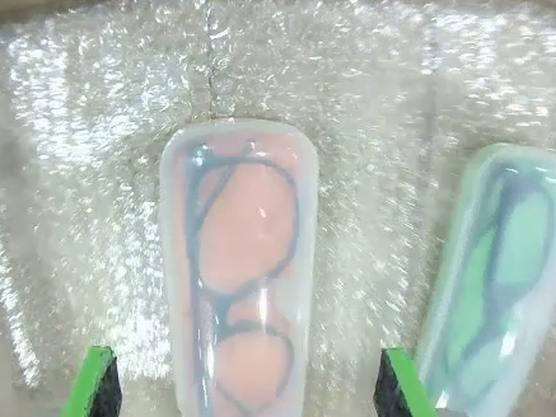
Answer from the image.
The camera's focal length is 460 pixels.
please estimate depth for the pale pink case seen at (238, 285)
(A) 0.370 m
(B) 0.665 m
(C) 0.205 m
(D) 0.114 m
(C)
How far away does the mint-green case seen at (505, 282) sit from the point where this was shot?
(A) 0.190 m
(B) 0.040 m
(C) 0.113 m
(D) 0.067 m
(A)
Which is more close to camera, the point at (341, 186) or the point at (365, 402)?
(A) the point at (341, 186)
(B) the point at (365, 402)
(A)
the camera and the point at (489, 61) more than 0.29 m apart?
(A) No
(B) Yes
(A)
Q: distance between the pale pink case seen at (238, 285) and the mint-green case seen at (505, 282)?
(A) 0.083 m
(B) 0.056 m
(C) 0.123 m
(C)
